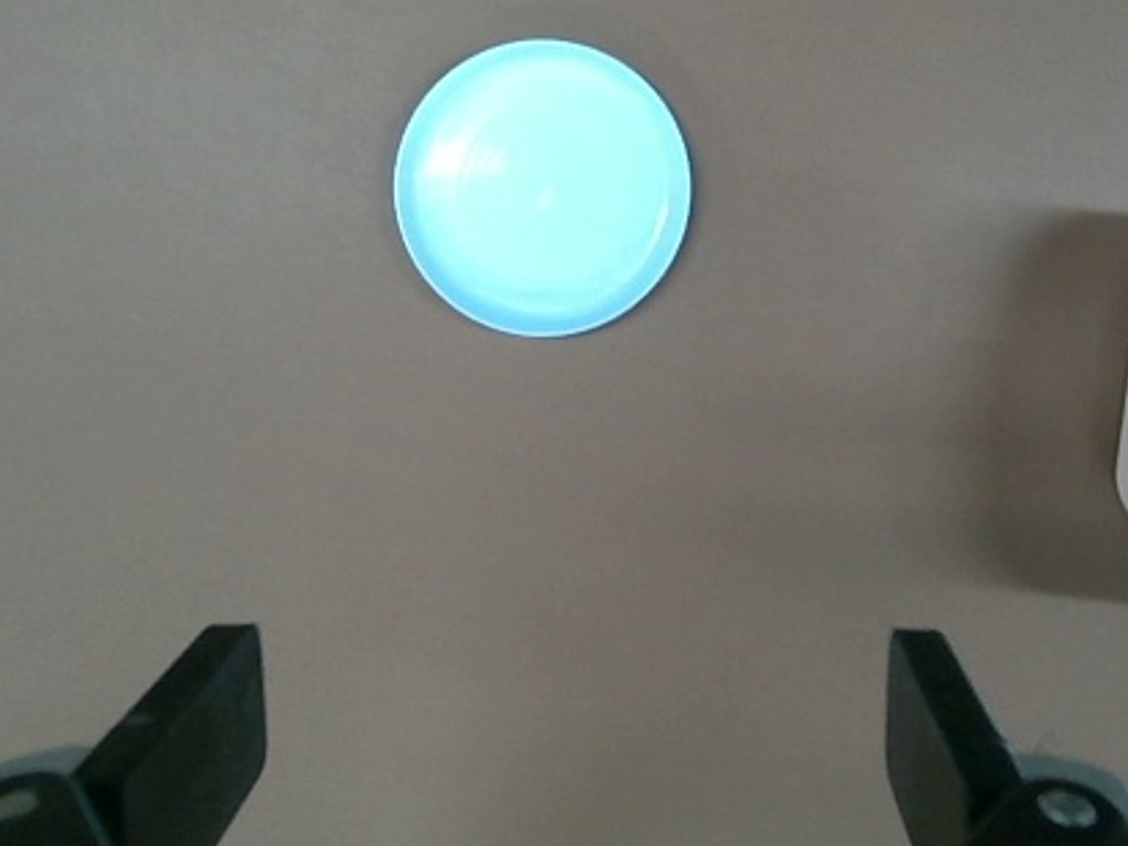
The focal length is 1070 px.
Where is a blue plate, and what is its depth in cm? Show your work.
Location: (543, 187)
Edge pixels: (392, 188), (691, 188)
Size in pixels = 691 - 392 = 299 px
Real size ~ 18.7 cm
Distance = focal length * real size / size in pixels = 1070 * 18.7 / 299 = 66.9 cm
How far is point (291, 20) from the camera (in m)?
0.672
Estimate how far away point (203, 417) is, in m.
0.680
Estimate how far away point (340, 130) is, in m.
0.677
